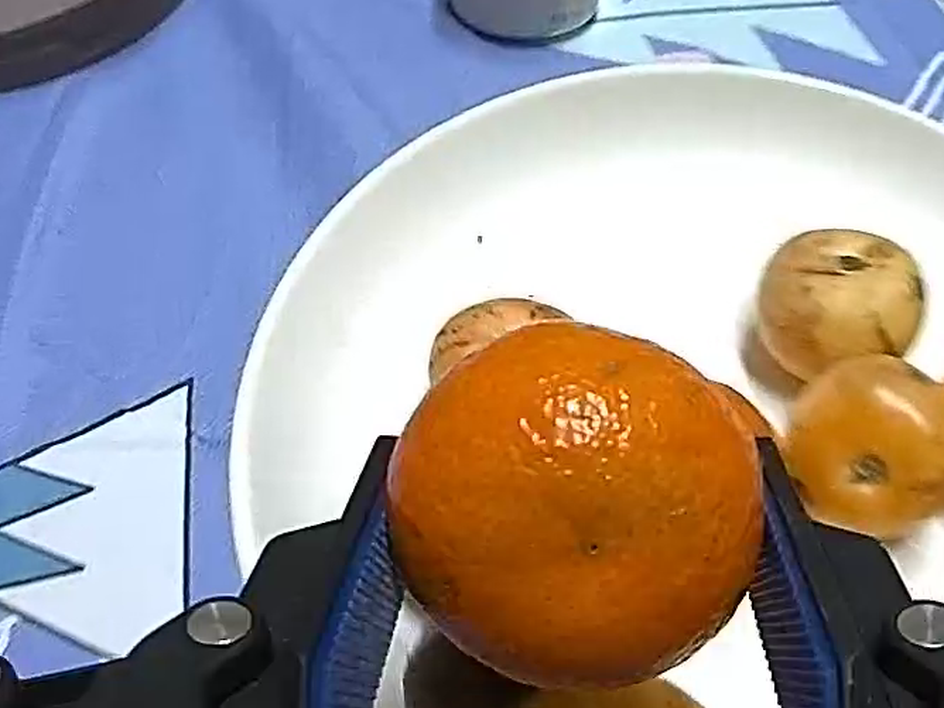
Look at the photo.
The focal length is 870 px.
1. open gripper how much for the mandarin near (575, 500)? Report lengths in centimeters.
approximately 4.5 centimeters
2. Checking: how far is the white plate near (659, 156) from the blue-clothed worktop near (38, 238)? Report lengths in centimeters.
approximately 22.1 centimeters
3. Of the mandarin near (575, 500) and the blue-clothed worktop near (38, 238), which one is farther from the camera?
the blue-clothed worktop
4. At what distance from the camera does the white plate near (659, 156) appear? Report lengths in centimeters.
approximately 28.1 centimeters
